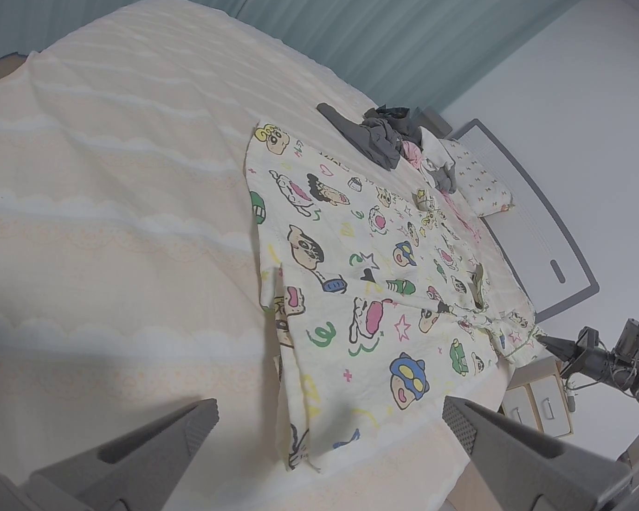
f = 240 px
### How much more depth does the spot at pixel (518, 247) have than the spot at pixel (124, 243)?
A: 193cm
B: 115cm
B

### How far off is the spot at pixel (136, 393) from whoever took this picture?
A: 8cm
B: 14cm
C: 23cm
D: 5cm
A

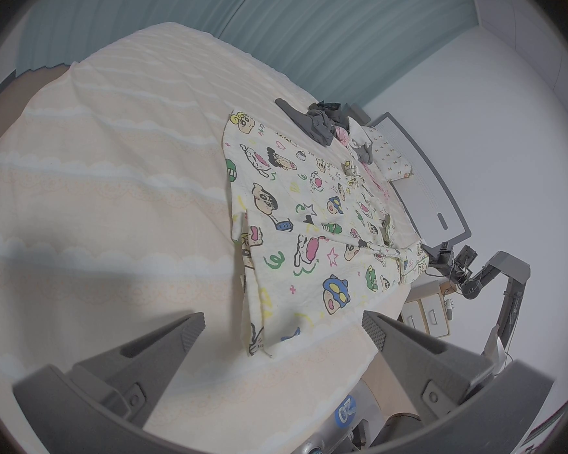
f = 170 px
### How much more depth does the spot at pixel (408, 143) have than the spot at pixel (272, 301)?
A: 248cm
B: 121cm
B

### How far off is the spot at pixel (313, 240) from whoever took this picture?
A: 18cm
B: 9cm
A

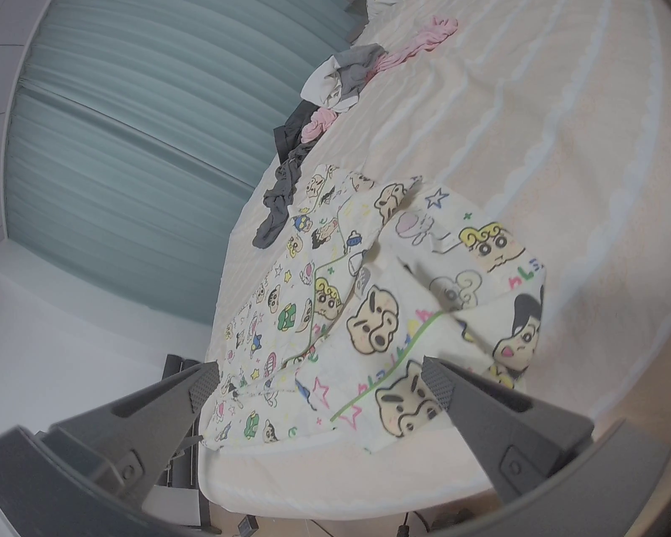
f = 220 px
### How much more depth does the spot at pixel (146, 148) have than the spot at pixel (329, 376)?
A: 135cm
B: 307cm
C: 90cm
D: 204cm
C

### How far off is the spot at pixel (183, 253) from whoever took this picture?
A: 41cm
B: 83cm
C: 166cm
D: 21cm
C

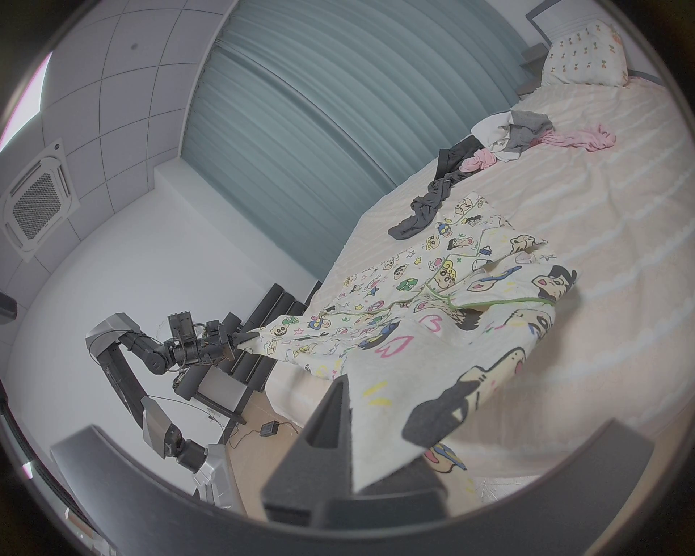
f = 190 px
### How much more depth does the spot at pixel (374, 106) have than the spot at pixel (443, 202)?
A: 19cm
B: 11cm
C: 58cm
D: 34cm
C

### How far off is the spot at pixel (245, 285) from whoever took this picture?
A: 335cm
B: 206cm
B

